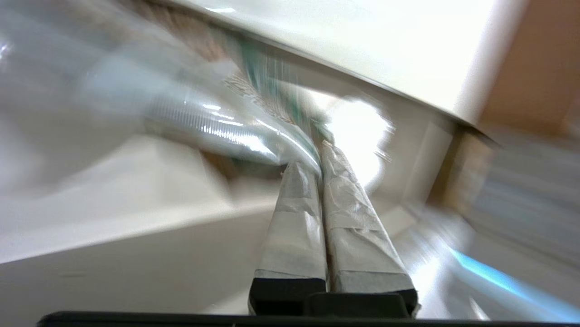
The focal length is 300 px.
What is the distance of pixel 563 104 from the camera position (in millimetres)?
432

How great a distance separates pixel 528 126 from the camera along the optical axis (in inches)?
18.10

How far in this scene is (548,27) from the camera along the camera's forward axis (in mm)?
441

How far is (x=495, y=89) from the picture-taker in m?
0.48

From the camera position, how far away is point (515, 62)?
0.47 metres
